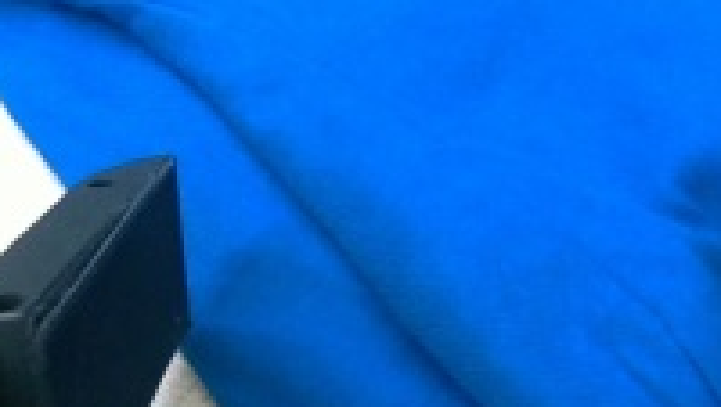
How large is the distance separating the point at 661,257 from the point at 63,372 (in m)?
0.068

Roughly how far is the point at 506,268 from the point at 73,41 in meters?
0.081

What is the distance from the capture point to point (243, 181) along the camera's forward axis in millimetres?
106

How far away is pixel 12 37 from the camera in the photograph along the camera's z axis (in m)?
0.132

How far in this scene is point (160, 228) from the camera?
0.087m

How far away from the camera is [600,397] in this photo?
87 mm

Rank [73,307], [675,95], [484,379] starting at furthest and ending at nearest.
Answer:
[675,95] → [484,379] → [73,307]

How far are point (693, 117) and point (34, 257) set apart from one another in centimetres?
8.6

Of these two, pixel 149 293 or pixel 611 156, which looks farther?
pixel 611 156

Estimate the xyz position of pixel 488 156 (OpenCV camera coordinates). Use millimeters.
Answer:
(17, -6, 105)

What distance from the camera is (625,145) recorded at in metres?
0.105

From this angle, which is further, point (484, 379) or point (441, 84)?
point (441, 84)

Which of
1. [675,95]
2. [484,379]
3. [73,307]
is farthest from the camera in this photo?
[675,95]

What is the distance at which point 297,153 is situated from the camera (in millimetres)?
105

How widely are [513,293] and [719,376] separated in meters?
0.024

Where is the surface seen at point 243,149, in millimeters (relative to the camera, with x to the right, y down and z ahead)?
(-16, -8, 110)

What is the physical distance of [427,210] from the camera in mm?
99

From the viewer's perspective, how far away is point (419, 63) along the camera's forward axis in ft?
0.381

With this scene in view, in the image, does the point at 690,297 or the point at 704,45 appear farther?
the point at 704,45

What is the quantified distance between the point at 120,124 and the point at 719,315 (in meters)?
0.086

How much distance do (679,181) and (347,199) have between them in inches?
1.72

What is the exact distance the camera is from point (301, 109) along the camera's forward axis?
0.109m

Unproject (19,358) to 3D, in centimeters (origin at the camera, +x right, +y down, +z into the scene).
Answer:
(-2.7, 1.2, 6.4)
